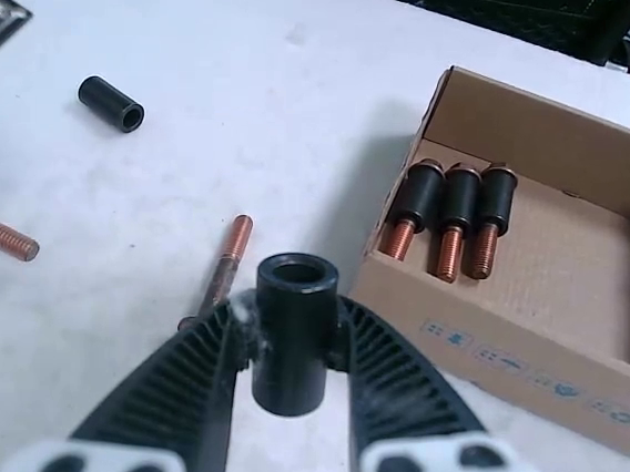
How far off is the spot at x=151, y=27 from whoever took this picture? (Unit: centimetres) 32.4 centimetres.
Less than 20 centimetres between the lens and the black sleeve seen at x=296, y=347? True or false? true
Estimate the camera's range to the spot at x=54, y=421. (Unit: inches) Estimated at 7.1 inches.
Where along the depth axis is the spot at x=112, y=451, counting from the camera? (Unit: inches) 3.1 inches from the camera.
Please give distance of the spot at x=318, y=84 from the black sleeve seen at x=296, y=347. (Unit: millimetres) Just about 223 millimetres.
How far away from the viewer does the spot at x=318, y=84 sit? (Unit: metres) 0.308 metres or so.
